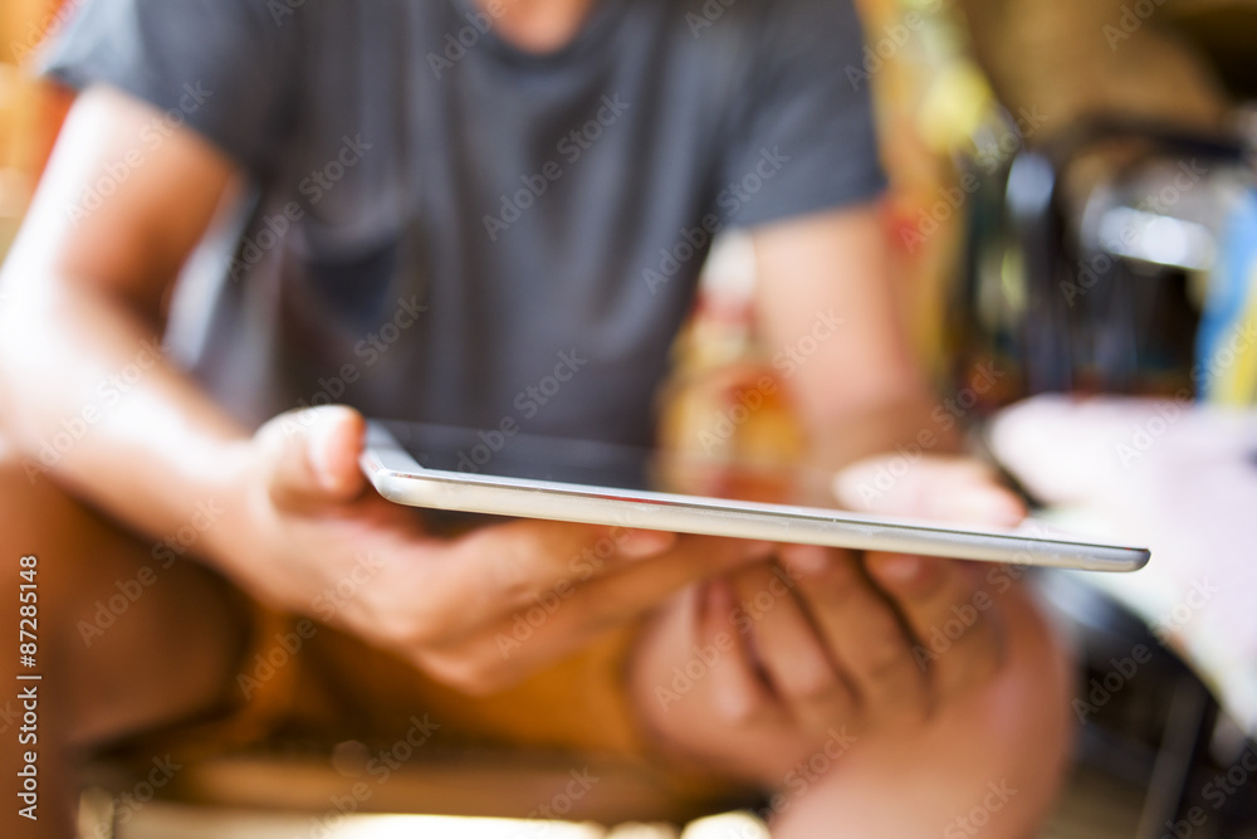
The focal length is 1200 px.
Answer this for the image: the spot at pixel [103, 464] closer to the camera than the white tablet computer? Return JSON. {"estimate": false}
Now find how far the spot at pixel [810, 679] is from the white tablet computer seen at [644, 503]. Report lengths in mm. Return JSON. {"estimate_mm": 136}
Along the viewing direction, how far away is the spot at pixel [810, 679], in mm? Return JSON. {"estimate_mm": 433}
